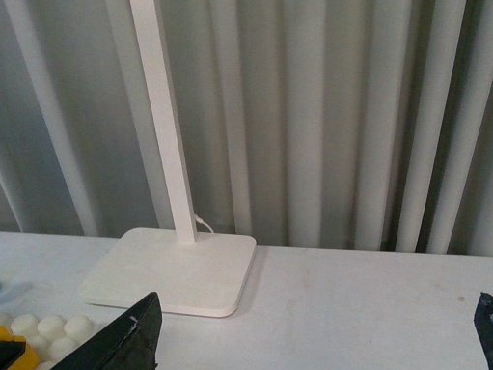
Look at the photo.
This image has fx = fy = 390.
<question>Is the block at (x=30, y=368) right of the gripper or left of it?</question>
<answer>From what I can see, left.</answer>
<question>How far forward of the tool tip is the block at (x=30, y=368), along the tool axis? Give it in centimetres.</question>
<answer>16 centimetres or so.</answer>
